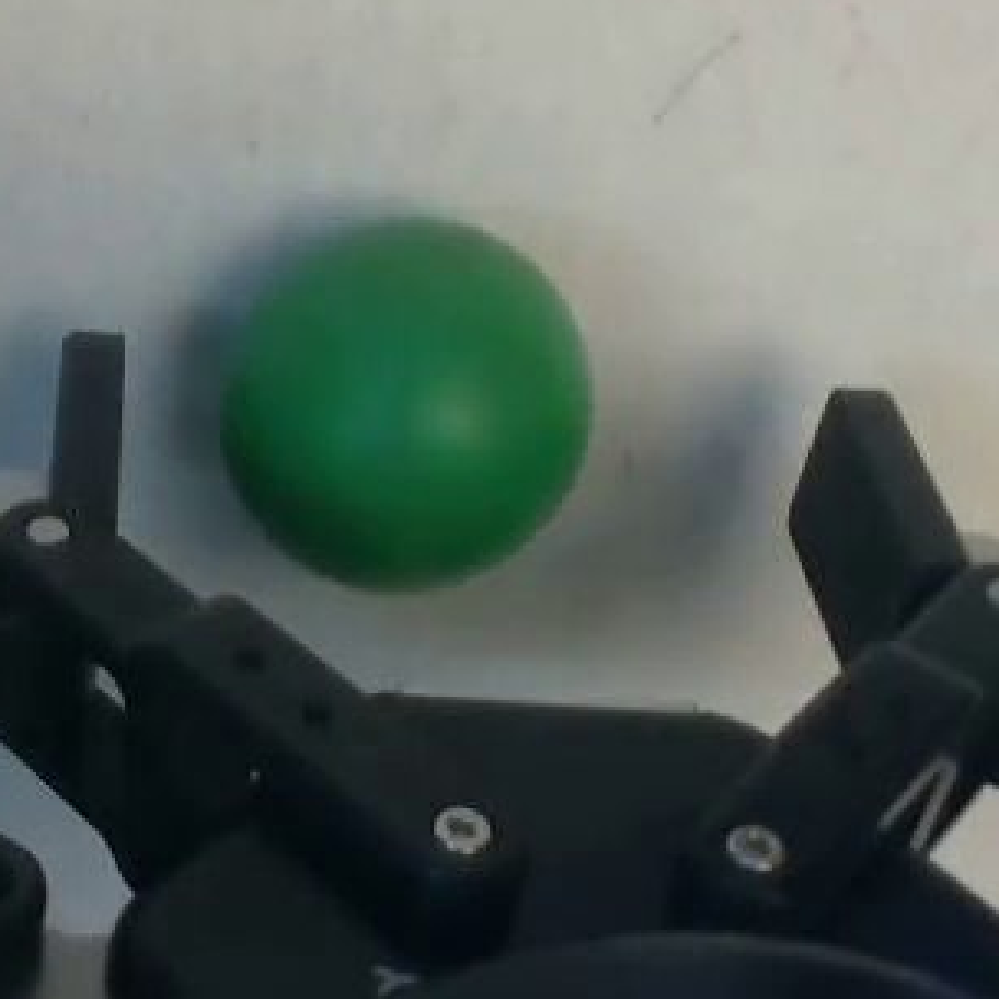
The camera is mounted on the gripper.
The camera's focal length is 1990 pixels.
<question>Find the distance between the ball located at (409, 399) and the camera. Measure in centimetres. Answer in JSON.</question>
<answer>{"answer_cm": 21.3}</answer>
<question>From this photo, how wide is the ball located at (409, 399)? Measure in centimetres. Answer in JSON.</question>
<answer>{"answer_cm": 4.2}</answer>
